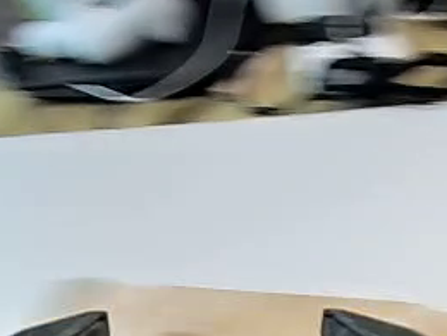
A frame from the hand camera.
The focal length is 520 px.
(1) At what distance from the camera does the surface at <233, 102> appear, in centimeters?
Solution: Around 57.0 centimeters.
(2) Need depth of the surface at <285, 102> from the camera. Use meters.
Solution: Looks like 0.537 meters.
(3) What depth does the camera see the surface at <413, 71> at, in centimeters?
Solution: It's 48.8 centimeters away.
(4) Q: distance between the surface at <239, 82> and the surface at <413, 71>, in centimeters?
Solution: Somewhere around 18.7 centimeters.
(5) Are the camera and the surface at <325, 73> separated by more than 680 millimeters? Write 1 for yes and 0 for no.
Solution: 0
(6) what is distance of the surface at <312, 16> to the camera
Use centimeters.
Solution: The depth is 60.2 centimeters.
